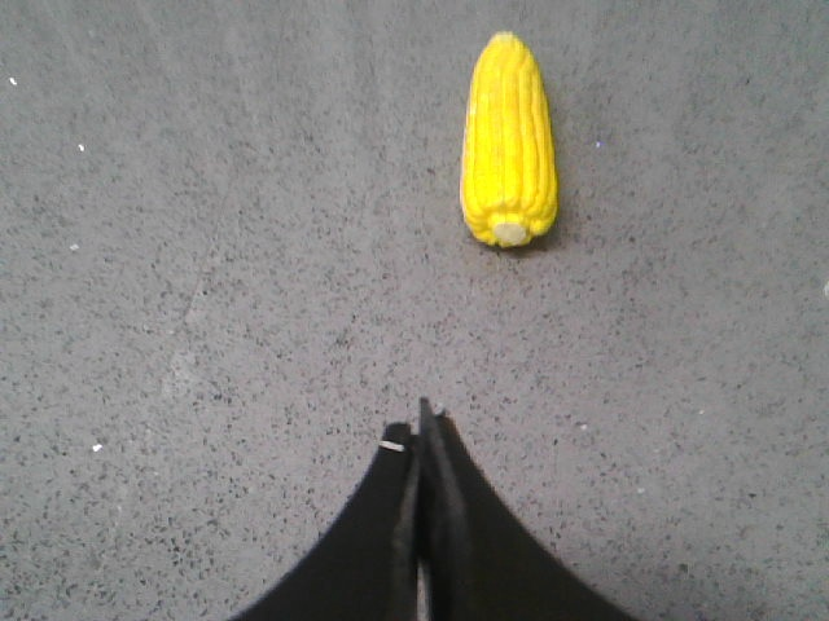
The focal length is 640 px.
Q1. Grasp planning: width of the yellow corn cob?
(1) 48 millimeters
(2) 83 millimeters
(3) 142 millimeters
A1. 1

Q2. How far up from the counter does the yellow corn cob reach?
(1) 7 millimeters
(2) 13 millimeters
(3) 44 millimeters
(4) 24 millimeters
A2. 3

